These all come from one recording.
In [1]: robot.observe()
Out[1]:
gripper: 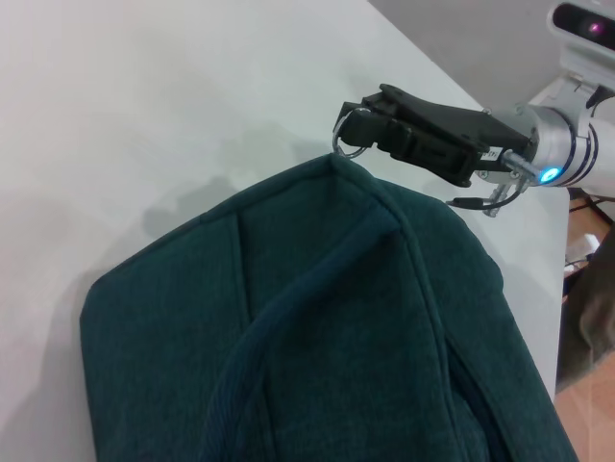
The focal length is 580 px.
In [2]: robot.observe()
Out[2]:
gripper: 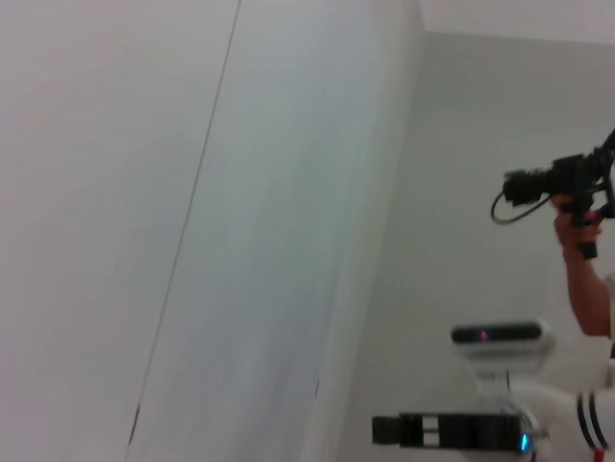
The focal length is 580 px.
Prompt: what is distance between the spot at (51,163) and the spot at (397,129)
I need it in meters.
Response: 1.184

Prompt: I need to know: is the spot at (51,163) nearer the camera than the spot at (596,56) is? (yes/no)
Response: yes

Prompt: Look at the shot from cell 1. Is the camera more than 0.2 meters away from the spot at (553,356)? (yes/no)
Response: yes

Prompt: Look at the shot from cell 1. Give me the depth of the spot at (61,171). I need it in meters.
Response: 0.376

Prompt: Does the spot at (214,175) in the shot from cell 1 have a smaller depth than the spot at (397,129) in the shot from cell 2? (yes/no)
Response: yes

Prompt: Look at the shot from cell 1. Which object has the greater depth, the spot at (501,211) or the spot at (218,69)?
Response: spot at (501,211)

